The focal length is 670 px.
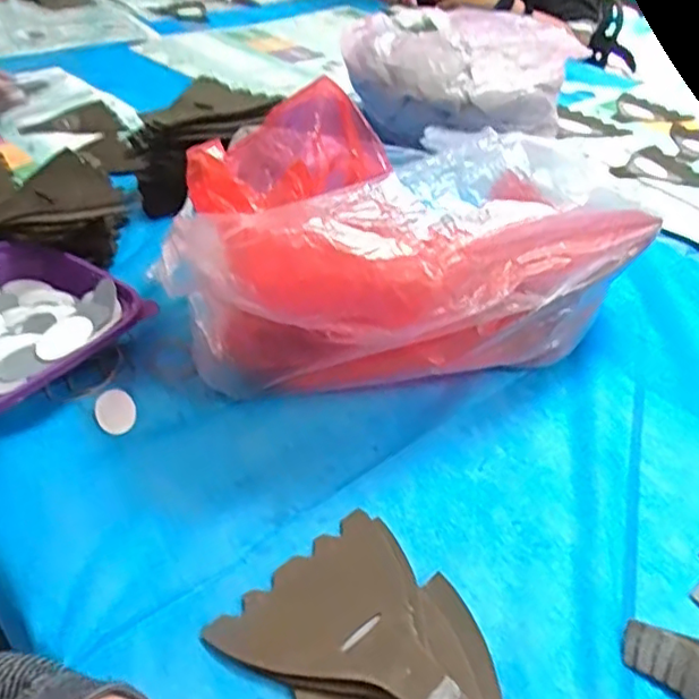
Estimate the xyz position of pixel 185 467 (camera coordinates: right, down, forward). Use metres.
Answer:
(-0.116, 0.083, 0.472)

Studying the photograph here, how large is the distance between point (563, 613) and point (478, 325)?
0.204 metres

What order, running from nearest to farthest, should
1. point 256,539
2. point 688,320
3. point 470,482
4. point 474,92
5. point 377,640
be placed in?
point 377,640 → point 256,539 → point 470,482 → point 688,320 → point 474,92

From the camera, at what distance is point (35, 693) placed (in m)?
0.246

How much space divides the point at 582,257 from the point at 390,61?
0.498m

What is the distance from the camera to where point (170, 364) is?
555 mm

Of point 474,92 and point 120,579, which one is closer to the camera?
point 120,579

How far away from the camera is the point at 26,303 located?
59.2 centimetres

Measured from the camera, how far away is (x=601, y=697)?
1.206 feet

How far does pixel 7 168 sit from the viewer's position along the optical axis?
2.682 feet

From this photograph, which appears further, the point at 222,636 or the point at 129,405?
the point at 129,405

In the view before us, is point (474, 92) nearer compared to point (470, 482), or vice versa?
point (470, 482)

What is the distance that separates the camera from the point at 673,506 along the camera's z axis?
0.470 metres

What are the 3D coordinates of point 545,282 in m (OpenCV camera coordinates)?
(0.149, -0.051, 0.511)

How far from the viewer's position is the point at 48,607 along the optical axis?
0.388m

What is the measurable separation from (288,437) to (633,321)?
13.87 inches

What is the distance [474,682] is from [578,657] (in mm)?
68

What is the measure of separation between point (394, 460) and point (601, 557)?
151 millimetres

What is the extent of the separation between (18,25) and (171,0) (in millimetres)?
581

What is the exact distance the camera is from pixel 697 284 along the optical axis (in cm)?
68.2

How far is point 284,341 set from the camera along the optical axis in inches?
19.88

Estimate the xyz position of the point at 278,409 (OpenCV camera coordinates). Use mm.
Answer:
(-54, 46, 510)

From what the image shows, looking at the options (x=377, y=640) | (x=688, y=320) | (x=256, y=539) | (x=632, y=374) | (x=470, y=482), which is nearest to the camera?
(x=377, y=640)
